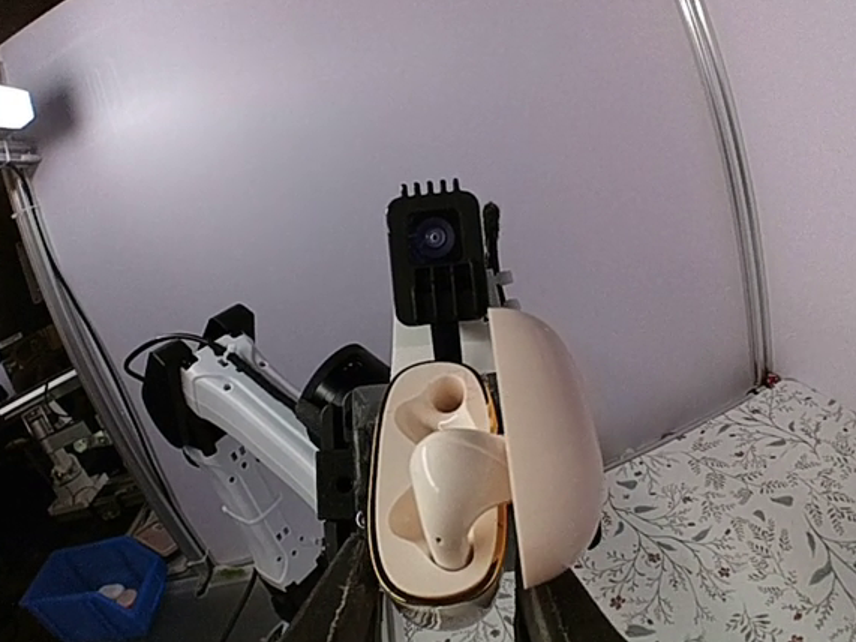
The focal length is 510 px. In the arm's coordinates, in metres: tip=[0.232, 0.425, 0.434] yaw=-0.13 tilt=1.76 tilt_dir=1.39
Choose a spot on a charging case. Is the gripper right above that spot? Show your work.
Charging case: at (547, 428)
Going straight down, the gripper lands at: (444, 555)
Error right in the picture ≈ 0.026 m
Error up in the picture ≈ -0.014 m (measured parallel to the ground, though from here the point appears above the landing spot)
Picture right, in the arm's axes = (cos(yaw), sin(yaw)) = (cos(-0.13), sin(-0.13)) = (0.992, -0.130)
Picture up, in the arm's axes = (-sin(yaw), cos(yaw)) = (0.130, 0.992)
Move = error right * picture right + error up * picture up = 0.026 * (0.992, -0.130) + (-0.014) * (0.130, 0.992) = (0.024, -0.017) m
Goal = tip + move = (0.232, 0.425) + (0.024, -0.017) = (0.256, 0.408) m
Distance to move = sqrt(0.024^2 + (-0.017)^2) = 0.029 m
Lined up (within 0.02 m)? 0.029 >= 0.02, so no
